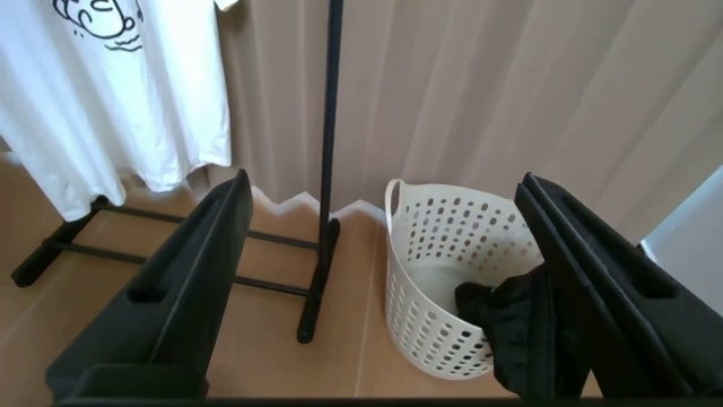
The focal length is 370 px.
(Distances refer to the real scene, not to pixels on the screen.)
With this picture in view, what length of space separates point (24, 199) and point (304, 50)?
1.031m

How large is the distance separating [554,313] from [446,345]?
0.705 ft

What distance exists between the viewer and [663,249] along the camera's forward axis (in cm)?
105.0

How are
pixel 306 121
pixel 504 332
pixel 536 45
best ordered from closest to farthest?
pixel 504 332, pixel 536 45, pixel 306 121

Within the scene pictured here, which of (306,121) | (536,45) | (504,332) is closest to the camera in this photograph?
(504,332)

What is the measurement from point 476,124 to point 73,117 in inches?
32.84

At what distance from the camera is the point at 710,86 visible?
777mm

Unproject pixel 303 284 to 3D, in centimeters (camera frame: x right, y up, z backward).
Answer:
(-15.2, -22.5, -101.4)

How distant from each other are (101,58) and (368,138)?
620 millimetres

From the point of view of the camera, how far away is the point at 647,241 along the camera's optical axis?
43.72 inches

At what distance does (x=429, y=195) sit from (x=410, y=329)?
31.0 cm

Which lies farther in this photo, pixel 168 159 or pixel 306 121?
pixel 306 121

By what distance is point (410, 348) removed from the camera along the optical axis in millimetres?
809

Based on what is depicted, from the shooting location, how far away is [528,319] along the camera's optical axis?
60.5 centimetres

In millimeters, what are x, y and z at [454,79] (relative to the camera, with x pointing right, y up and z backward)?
(223, 284, -838)

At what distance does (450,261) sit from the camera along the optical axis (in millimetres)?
1042

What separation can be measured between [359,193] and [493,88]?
0.511 meters

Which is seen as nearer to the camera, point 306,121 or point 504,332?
point 504,332

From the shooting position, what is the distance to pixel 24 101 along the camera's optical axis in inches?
21.93

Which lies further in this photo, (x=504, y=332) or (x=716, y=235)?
(x=716, y=235)

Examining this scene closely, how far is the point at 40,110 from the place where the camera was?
1.894ft

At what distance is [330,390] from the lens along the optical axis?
0.818 m

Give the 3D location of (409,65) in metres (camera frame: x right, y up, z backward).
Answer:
(0.118, 0.315, -0.833)
